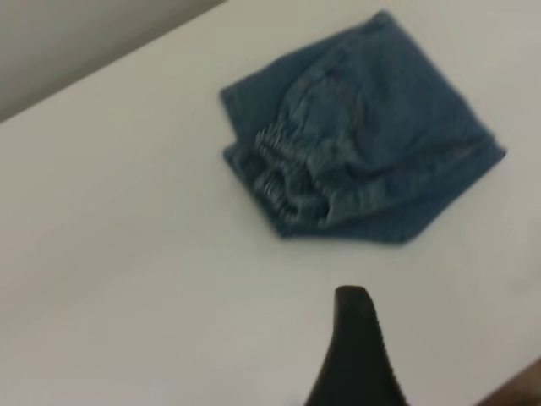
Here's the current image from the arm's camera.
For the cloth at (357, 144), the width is 26.7 centimeters.
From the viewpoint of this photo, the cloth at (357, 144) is 59.6 centimeters away.
